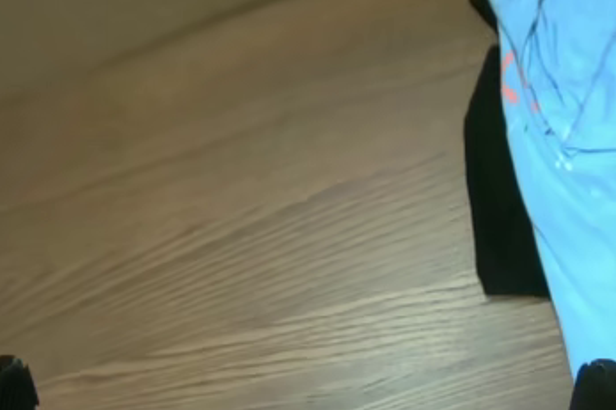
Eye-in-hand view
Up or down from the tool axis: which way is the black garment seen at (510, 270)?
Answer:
Go down.
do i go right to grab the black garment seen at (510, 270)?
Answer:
yes
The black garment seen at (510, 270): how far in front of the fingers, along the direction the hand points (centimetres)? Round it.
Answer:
35 cm more.
